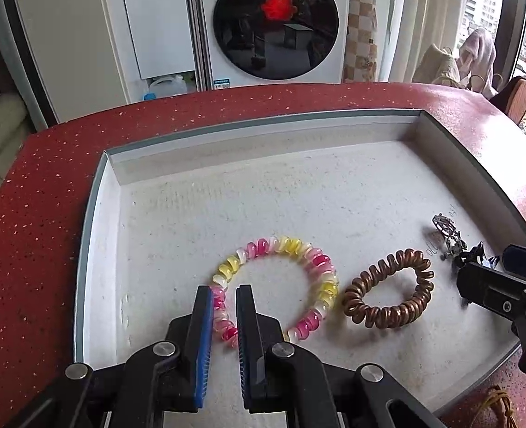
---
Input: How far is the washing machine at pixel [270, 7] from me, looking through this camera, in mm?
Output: Close to 855 mm.
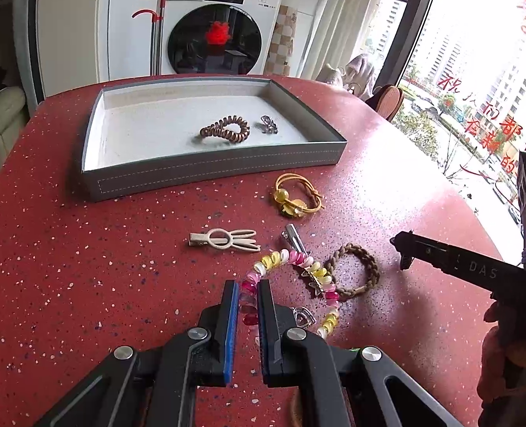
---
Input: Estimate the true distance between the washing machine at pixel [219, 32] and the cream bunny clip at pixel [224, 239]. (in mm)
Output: Somewhere around 1233 mm.
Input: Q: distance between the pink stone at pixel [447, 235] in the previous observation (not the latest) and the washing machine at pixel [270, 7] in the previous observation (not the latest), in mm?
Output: Somewhere around 1041 mm.
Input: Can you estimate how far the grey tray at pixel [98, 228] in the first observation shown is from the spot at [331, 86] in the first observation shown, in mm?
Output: approx 320 mm
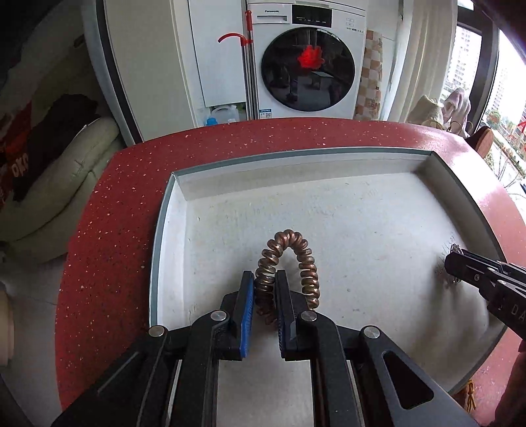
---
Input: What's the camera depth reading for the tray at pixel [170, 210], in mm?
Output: The tray at pixel [170, 210] sits about 145 mm away.
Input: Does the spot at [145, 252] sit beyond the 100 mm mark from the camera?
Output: Yep
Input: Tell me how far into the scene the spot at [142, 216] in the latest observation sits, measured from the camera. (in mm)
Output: The depth is 177 mm.
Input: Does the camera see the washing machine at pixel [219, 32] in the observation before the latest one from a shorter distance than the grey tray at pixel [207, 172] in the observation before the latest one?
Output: Nope
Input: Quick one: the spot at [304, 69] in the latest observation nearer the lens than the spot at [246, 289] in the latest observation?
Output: Nope
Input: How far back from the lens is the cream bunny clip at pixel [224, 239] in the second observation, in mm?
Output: Looks like 184 mm.
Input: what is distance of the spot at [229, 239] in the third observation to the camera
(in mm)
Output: Close to 153 mm.
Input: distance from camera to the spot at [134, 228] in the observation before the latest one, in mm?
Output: Close to 176 mm.
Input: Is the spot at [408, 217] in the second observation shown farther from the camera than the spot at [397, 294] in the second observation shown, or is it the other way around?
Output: It would be the spot at [408, 217] in the second observation shown.
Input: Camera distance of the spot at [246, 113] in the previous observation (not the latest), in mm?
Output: I'd estimate 336 mm.
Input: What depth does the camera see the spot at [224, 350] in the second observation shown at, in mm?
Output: Its depth is about 67 mm.
